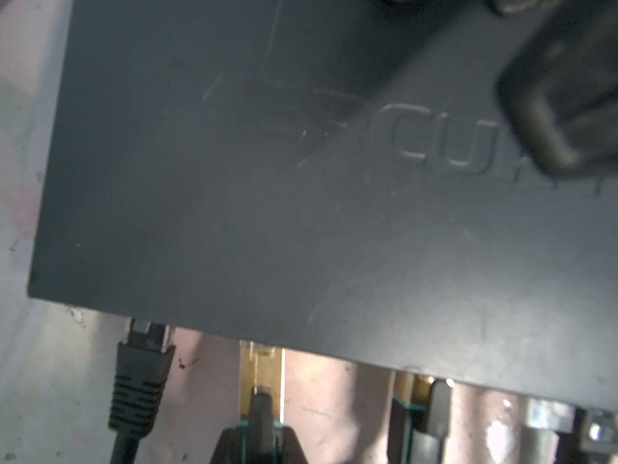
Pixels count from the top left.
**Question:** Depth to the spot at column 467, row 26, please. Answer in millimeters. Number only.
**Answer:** 86

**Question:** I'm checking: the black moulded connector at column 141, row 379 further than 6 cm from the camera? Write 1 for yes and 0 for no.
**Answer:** 1

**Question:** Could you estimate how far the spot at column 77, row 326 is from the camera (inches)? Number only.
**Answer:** 3.4

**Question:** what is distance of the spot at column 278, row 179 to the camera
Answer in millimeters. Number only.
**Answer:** 79

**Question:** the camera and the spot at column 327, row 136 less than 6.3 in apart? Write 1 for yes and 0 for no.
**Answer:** 1

